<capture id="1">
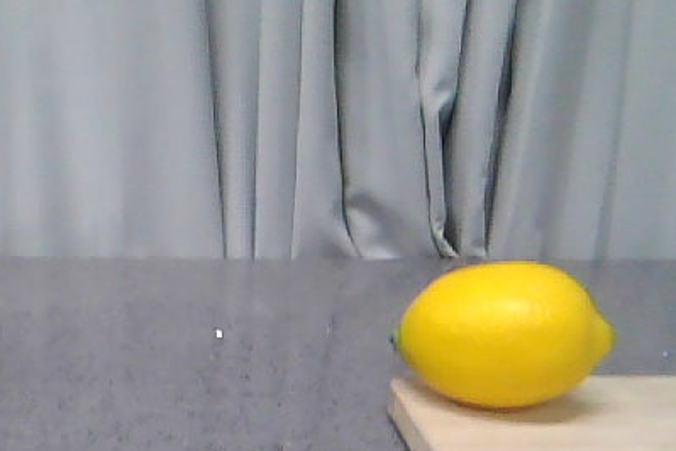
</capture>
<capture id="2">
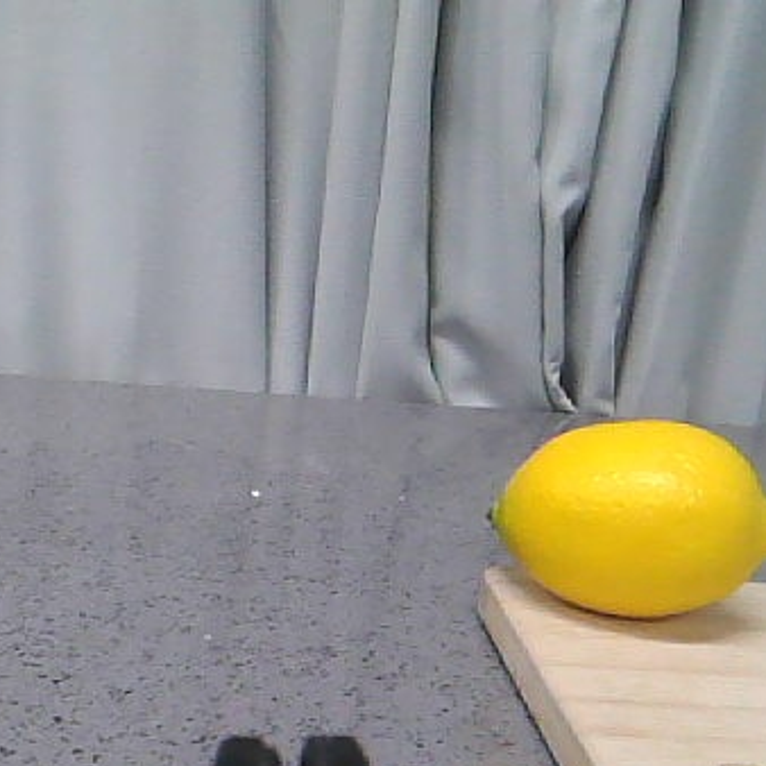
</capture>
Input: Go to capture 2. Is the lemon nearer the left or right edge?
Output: right
